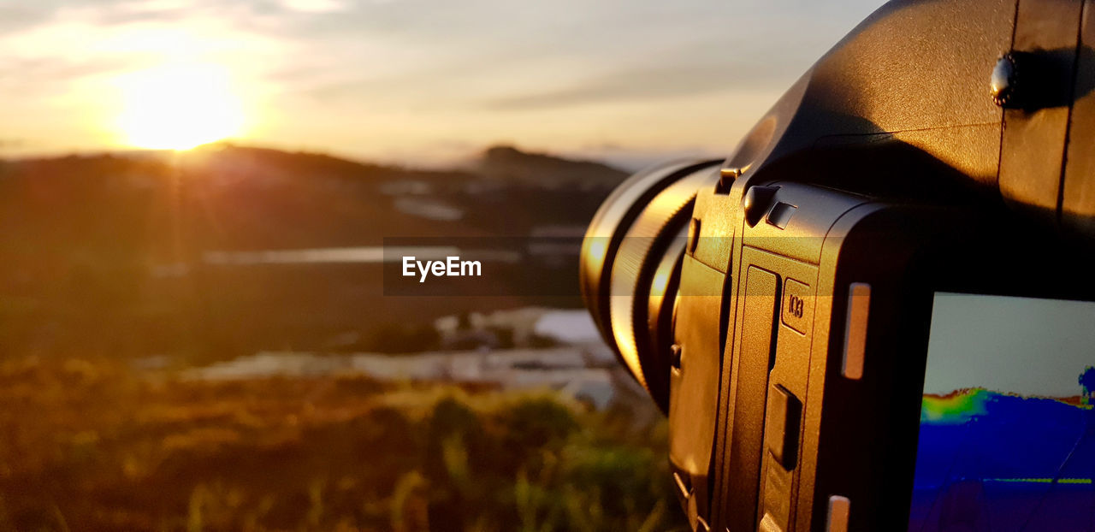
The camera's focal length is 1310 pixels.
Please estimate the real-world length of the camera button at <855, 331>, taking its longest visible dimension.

0.017 metres

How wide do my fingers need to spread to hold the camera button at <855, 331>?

0.004 metres

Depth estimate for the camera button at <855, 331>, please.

0.230 metres

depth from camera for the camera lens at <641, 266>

0.407 metres

